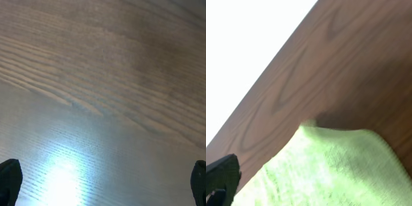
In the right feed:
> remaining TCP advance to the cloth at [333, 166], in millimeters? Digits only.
64
